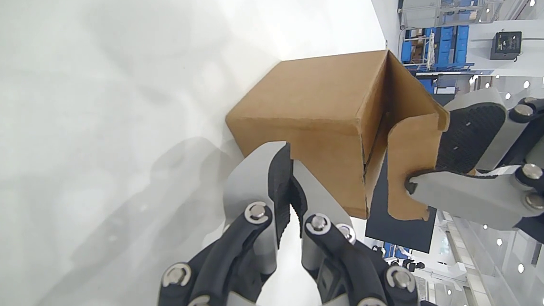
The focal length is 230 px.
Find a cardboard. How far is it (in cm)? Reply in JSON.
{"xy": [339, 109], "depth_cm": 11.6}
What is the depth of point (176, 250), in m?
0.120
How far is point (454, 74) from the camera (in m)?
5.868
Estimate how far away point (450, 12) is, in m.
4.689
